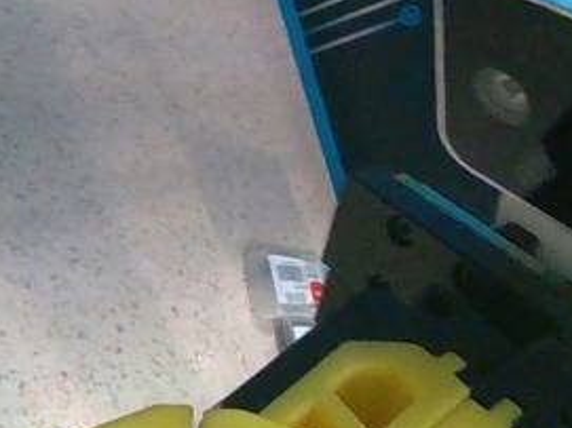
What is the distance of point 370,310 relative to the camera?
146 mm

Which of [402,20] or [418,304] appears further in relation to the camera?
[402,20]

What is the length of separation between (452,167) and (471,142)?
59.6cm

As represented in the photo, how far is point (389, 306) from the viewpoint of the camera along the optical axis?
0.481ft

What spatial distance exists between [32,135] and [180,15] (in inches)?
7.64

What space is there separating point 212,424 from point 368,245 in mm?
91

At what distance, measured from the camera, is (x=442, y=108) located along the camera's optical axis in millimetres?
139

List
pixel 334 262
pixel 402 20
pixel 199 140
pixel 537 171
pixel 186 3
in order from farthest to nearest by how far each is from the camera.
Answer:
pixel 402 20
pixel 186 3
pixel 199 140
pixel 334 262
pixel 537 171

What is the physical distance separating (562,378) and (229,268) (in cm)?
36.5

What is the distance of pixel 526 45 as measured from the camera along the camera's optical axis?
0.378 ft

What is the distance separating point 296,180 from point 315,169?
0.160 ft

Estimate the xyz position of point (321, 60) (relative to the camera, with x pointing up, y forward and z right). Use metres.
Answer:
(0.142, 0.756, 0.032)

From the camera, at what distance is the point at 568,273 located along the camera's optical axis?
15.8cm

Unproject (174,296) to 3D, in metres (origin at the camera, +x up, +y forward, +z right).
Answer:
(-0.043, 0.431, -0.059)

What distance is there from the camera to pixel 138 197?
42.3cm

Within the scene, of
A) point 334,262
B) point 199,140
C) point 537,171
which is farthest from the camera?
point 199,140

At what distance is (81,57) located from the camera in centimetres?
40.7

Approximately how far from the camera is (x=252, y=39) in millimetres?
622

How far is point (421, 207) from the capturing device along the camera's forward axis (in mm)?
165

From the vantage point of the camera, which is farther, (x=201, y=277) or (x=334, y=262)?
(x=201, y=277)

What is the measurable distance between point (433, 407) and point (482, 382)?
10mm

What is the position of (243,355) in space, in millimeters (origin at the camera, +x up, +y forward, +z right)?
(-81, 480, -25)
